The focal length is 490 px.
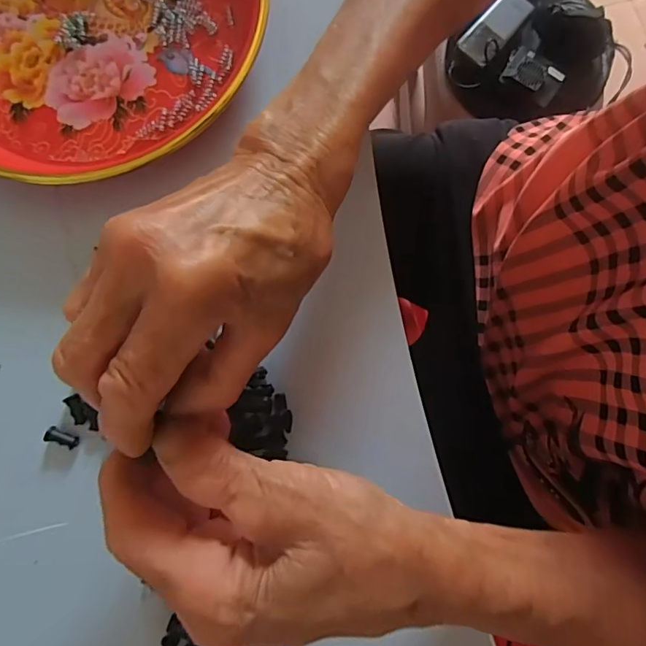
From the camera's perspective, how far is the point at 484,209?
402 mm

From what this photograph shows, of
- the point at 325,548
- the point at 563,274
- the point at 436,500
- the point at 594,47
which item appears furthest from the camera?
the point at 594,47

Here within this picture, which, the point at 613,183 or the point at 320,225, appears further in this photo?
the point at 613,183

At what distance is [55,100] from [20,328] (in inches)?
5.36

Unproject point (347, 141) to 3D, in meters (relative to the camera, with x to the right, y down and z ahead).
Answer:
(0.010, -0.077, 0.198)

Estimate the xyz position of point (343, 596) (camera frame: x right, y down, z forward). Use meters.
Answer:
(0.007, 0.086, 0.177)

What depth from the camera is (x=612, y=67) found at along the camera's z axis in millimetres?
676

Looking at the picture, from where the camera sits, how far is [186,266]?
0.493 feet

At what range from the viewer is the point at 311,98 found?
0.203 metres

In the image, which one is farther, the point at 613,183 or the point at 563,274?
the point at 563,274

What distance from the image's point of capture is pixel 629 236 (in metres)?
0.244

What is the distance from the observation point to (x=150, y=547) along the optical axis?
18.4cm

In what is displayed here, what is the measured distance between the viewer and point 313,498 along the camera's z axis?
0.180m

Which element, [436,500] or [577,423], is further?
[577,423]

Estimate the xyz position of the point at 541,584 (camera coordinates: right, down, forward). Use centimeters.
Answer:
(9.1, 10.5, 22.1)

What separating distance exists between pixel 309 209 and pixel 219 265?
4.9 cm

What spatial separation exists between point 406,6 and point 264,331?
16.2 cm

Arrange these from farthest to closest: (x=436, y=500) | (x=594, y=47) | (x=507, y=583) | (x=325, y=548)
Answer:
(x=594, y=47) > (x=436, y=500) > (x=507, y=583) > (x=325, y=548)

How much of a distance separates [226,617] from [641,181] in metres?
0.239

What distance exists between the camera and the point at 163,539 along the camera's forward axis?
18.6 centimetres

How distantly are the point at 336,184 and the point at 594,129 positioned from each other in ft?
0.585

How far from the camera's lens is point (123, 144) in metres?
0.286

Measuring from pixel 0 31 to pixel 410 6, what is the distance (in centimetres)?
25.4
